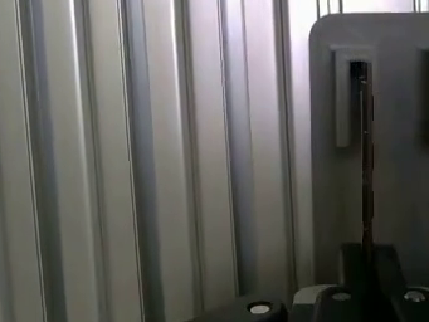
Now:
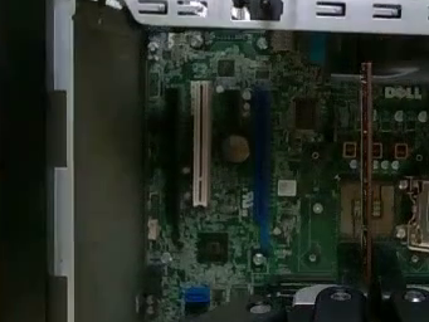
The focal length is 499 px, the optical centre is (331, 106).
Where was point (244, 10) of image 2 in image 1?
out of view
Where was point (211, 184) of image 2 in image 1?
out of view
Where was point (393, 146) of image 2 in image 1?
out of view
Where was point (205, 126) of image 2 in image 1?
out of view
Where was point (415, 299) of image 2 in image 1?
on the gripper
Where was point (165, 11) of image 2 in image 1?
out of view
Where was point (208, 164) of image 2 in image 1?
out of view
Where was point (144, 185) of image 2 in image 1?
out of view
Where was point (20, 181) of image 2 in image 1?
out of view
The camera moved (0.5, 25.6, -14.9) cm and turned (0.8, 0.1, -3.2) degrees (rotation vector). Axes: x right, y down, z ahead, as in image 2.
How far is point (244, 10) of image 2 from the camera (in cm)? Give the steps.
Match in image 1: out of view, so can't triangulate
Estimated depth ≈ 19.4 cm
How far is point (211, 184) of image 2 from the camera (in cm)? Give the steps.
Match in image 1: out of view, so can't triangulate
Estimated depth ≈ 35.3 cm
